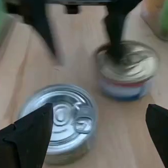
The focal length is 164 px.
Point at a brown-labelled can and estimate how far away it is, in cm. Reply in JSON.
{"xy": [59, 118], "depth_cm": 16.7}
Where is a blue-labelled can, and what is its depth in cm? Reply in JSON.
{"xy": [127, 63], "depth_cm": 20.4}
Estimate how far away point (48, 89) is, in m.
0.195
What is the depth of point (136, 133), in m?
0.186
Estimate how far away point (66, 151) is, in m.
0.144
